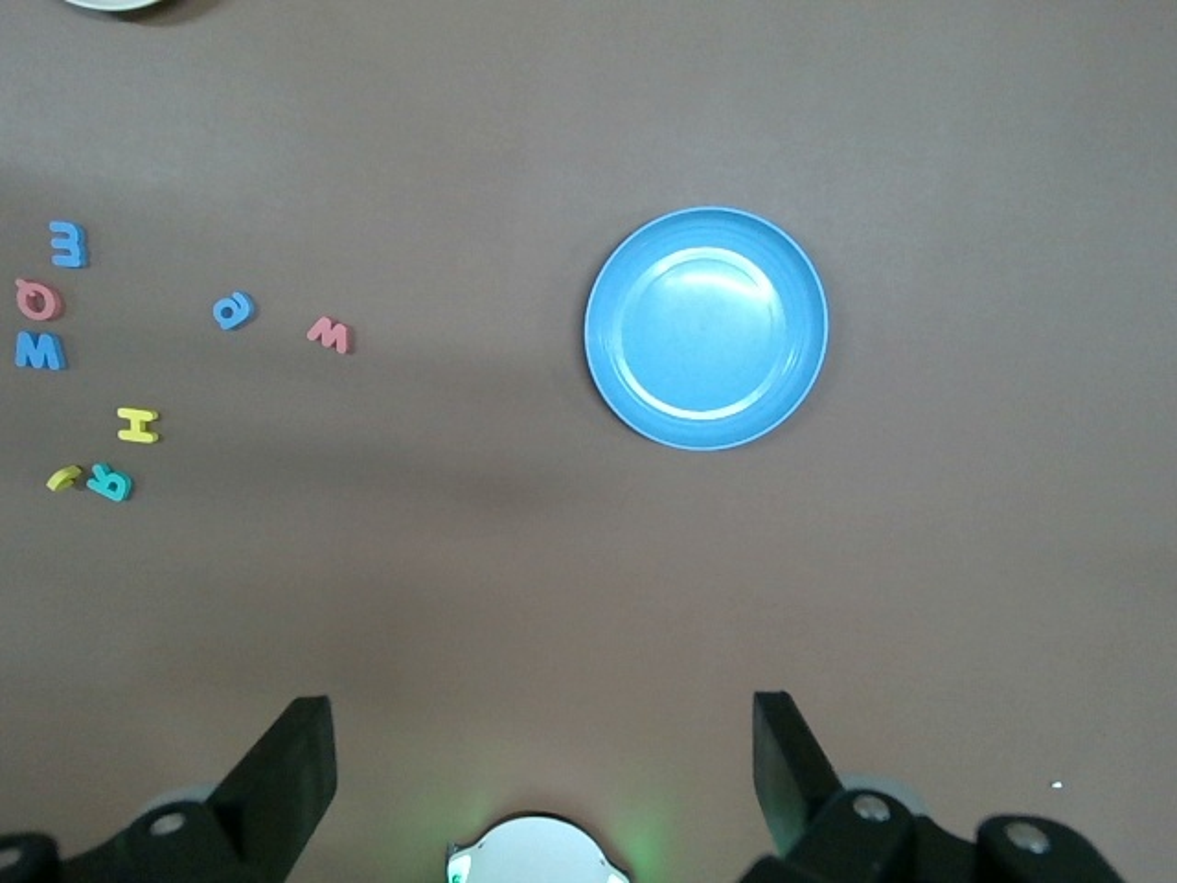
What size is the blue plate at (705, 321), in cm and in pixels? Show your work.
Real span ~ 19.5 cm
Opposite edges: (706, 208), (706, 449)
Apparent span = 449 - 208 = 241 px
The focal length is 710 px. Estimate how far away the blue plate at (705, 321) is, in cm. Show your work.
Depth = focal length * real span / apparent span = 710 * 19.5 / 241 = 57.4 cm
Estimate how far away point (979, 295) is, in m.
0.581
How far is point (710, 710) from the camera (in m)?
0.681
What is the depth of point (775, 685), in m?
0.672
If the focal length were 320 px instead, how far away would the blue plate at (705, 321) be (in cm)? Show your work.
Depth = focal length * real span / apparent span = 320 * 19.5 / 241 = 25.9 cm
